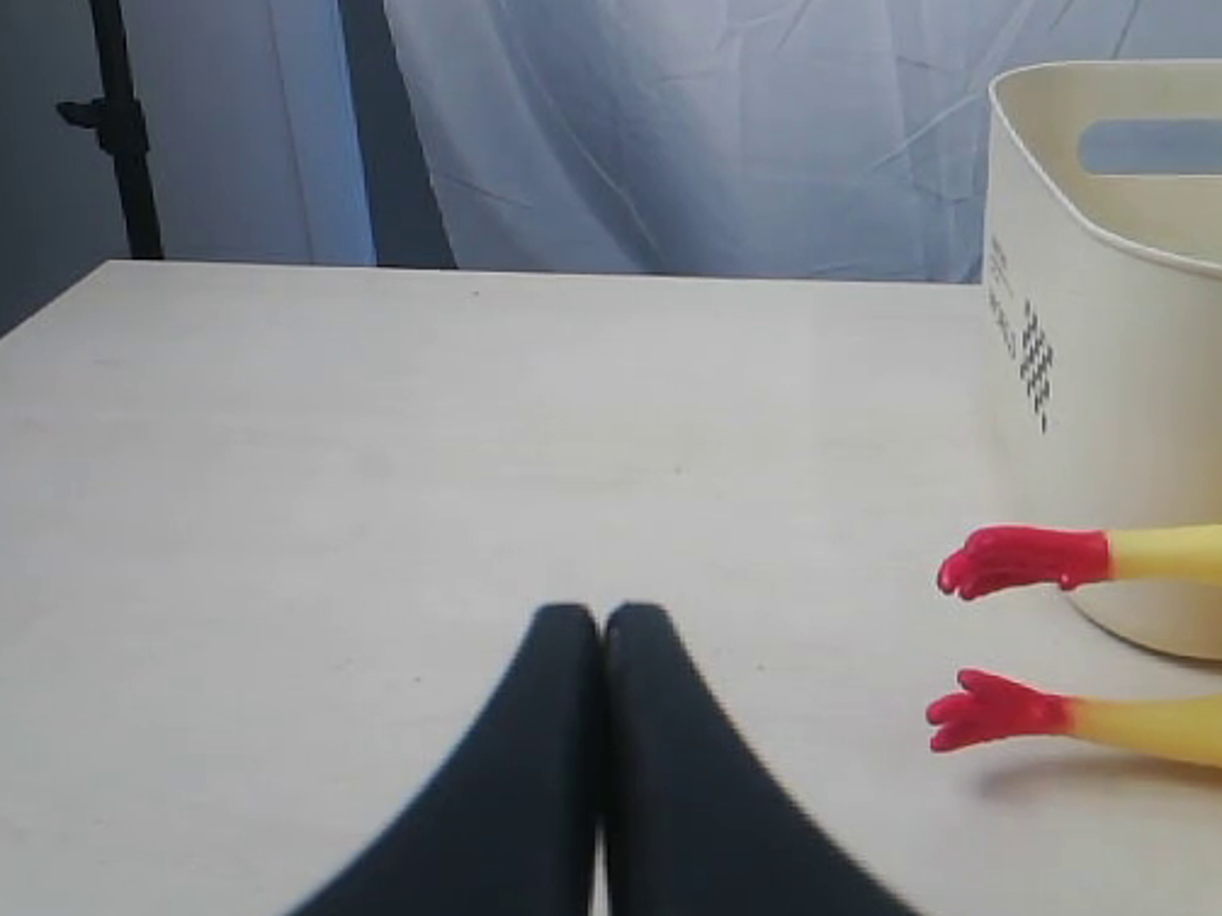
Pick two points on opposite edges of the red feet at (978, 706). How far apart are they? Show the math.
Real size ~ 4.0 cm
Opposite edges: (926, 715), (1058, 694)
Size in the image = sqrt((1058 - 926)**2 + (715 - 694)**2) = 134 px
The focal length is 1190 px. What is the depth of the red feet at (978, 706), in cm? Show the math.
Depth = focal length * real size / size in the image = 1190 * 4.0 / 134 = 35.5 cm
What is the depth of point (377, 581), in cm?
45.3
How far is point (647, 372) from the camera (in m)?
0.593
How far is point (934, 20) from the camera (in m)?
0.748
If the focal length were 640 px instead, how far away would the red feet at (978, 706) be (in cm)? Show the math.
Depth = focal length * real size / size in the image = 640 * 4.0 / 134 = 19.1 cm
